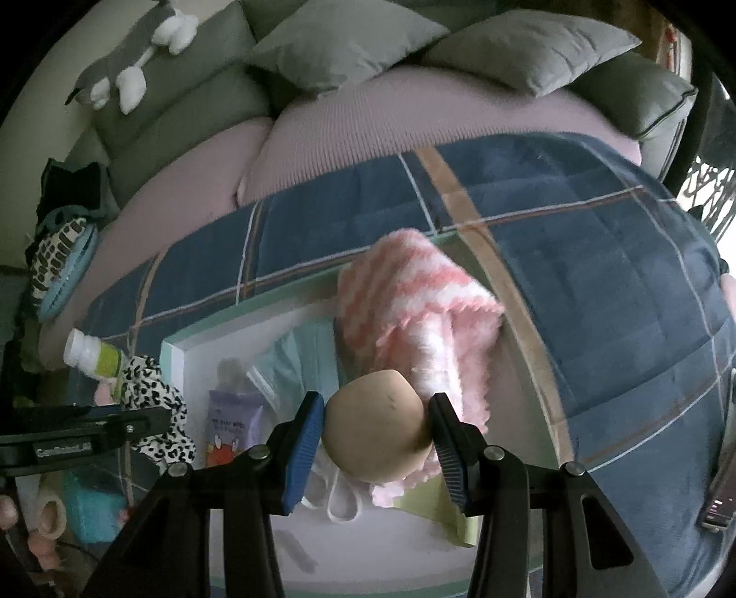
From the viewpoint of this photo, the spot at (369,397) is 11.0 cm away.
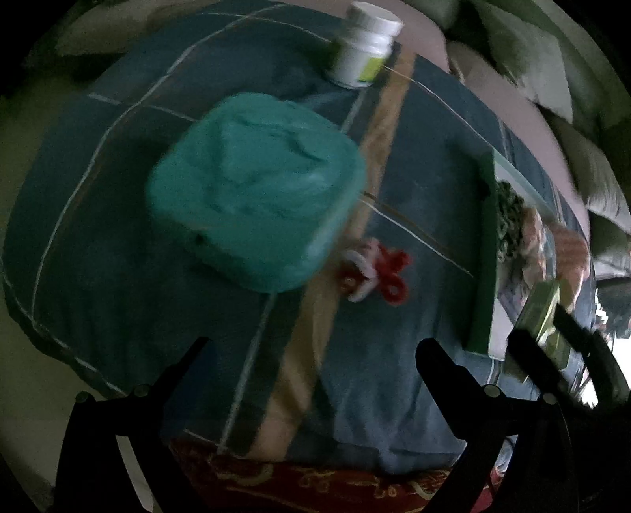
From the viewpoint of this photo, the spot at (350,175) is 9.1 cm away.
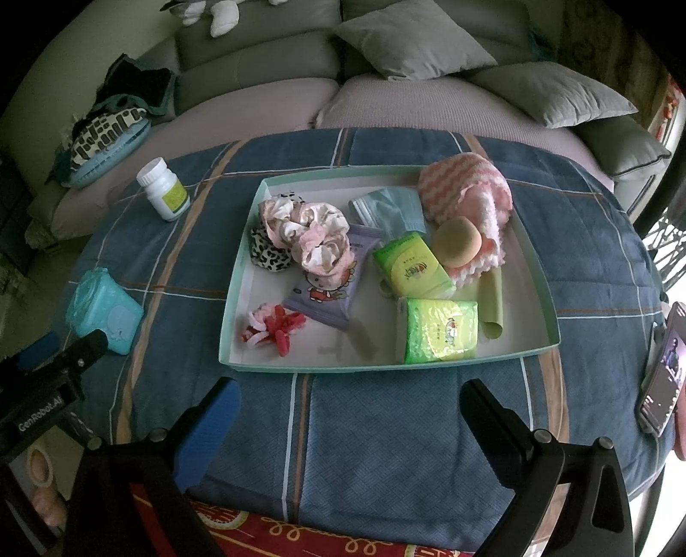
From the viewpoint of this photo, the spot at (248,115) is 52.0 cm away.
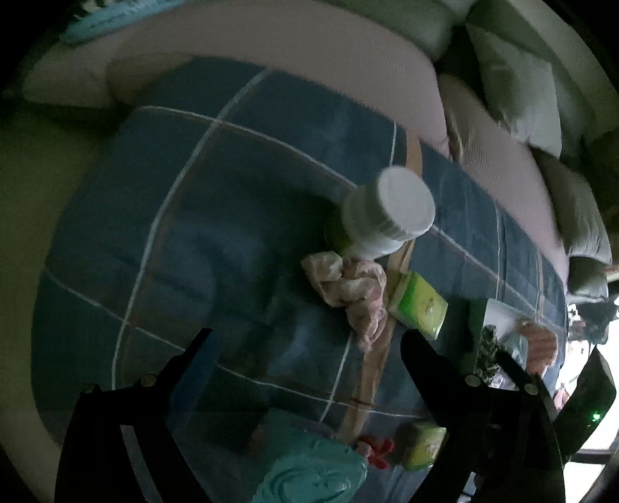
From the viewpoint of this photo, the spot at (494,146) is 37.5 cm away.
